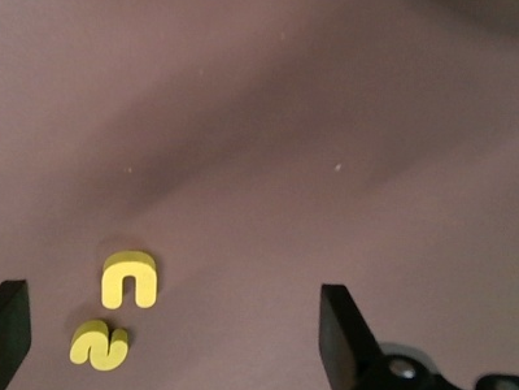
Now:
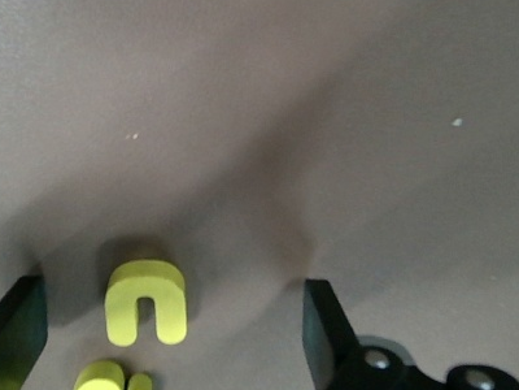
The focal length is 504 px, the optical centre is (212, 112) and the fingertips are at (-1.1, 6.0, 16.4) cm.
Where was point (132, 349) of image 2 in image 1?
[117, 310]
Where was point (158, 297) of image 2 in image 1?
[138, 276]
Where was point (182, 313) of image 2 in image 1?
[154, 287]
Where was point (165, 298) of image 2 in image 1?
[143, 276]
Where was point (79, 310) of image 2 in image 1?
[76, 285]
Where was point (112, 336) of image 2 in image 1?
[104, 302]
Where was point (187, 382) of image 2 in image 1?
[153, 334]
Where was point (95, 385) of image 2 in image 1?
[89, 336]
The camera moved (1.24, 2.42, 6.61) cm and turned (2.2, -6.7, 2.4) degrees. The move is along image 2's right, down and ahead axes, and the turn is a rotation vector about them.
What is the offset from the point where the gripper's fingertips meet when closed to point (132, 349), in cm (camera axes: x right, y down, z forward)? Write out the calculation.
In image 1: (117, 310)
Lens distortion: small
With the camera's turn undone = (117, 310) rotated by (-2.2, 6.7, -2.4) degrees = (185, 332)
Disparity in x = 185 − 132 = 53 px
Pixels from centre = 185 − 212 = -27 px
Depth = (focal length × move right − pixels from centre × move ahead) ÷ disparity = (504 × 1.24 − (-27) × 6.61) ÷ 53 = (624.96 − (-178.47)) ÷ 53 = 803.43 ÷ 53 = 15.2 cm
Right of the camera = (x − centre x) × depth ÷ focal length = (132 − 212) × 15.2 ÷ 504 = -2.4 cm
Down from the camera = (y − centre y) × depth ÷ focal length = (349 − 112) × 15.2 ÷ 504 = 7.1 cm
From the fingertips = (right, down, depth) − fingertips = (-2.4, 7.1, 15.2) − (-1.1, 6.0, 16.4) = (-1.3, 1.1, -1.2) cm
Between the fingers? maybe
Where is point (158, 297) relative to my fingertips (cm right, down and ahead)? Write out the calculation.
In image 1: (138, 276)
Lens distortion: small
With the camera's turn undone = (138, 276) rotated by (-2.2, 6.7, -2.4) degrees = (204, 298)
Disparity in x = 204 − 158 = 46 px
Pixels from centre = 204 − 212 = -8 px
Depth = (focal length × move right − pixels from centre × move ahead) ÷ disparity = (504 × 1.24 − (-8) × 6.61) ÷ 46 = (624.96 − (-52.88)) ÷ 46 = 677.84 ÷ 46 = 14.7 cm
Right of the camera = (x − centre x) × depth ÷ focal length = (158 − 212) × 14.7 ÷ 504 = -1.6 cm
Down from the camera = (y − centre y) × depth ÷ focal length = (297 − 112) × 14.7 ÷ 504 = 5.4 cm
From the fingertips = (right, down, depth) − fingertips = (-1.6, 5.4, 14.7) − (-1.1, 6.0, 16.4) = (-0.5, -0.6, -1.7) cm
Between the fingers? yes
